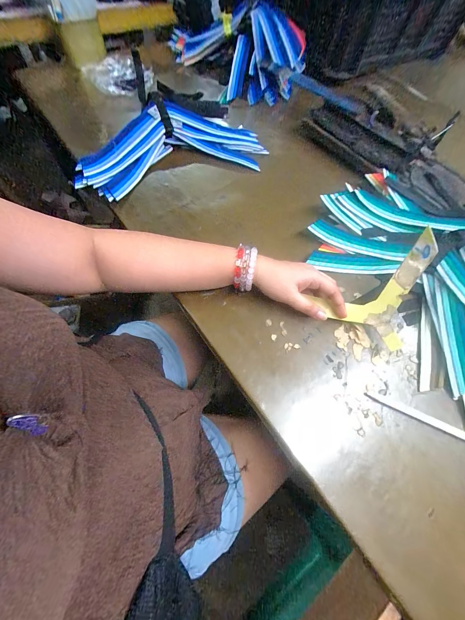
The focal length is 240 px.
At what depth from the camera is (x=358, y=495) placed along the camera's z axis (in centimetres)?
25.6

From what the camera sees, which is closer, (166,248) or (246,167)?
(166,248)

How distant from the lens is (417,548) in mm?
238

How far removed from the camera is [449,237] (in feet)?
1.17

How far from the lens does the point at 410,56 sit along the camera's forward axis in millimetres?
667

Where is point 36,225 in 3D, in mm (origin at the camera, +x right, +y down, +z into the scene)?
(-209, -90, 258)

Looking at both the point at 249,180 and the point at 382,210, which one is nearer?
the point at 382,210

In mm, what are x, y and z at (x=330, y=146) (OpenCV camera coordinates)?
(229, -380, 559)

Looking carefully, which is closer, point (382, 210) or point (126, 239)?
point (126, 239)

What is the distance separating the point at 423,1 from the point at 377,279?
0.63 metres

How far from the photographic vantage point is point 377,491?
0.852 ft

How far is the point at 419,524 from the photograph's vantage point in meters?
0.25

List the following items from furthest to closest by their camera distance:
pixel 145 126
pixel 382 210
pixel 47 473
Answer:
1. pixel 145 126
2. pixel 382 210
3. pixel 47 473

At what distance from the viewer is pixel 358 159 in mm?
505

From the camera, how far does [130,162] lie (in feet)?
1.59

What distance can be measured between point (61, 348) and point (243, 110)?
0.69 meters

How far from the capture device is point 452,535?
24.6 centimetres

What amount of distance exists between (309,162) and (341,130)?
0.452 ft

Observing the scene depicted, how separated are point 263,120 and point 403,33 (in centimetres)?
36.3

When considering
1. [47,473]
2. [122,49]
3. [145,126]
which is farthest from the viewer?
[122,49]

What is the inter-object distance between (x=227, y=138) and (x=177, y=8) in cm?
63.2

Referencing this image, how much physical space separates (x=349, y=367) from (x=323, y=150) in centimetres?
53.8

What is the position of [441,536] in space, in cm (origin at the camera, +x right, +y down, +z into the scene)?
(21.5, 23.2, 24.4)
